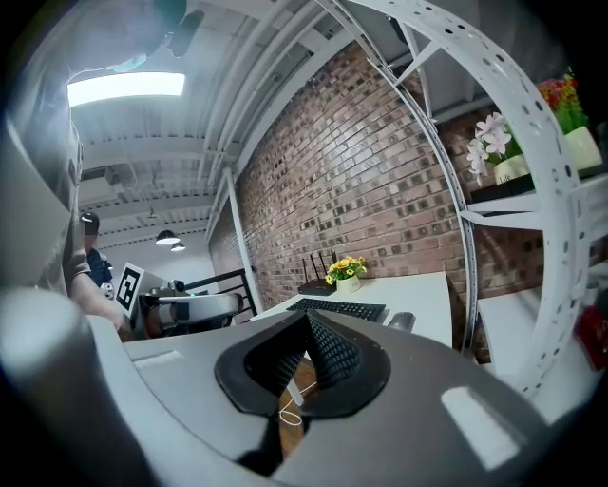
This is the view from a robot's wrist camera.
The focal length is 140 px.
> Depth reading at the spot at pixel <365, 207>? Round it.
About 77 cm
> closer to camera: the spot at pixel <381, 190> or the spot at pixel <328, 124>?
The spot at pixel <381, 190>
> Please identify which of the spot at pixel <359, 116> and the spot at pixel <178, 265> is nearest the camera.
The spot at pixel <359, 116>
